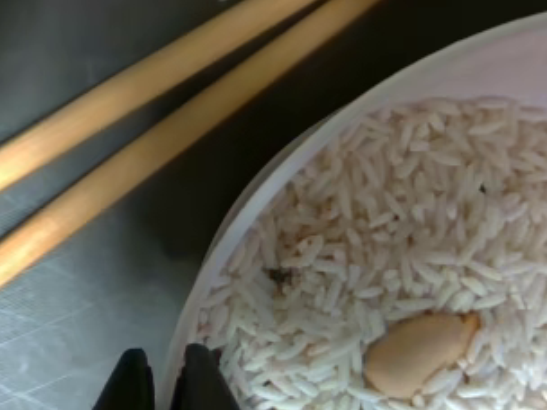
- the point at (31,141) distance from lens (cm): 10.6
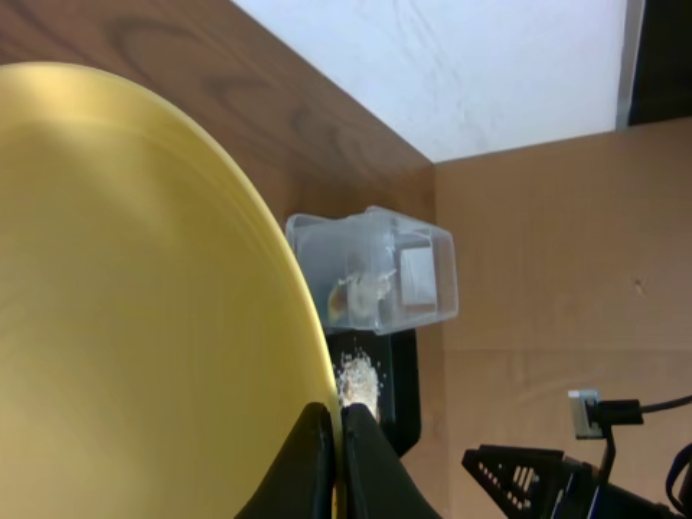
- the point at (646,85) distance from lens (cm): 79.0
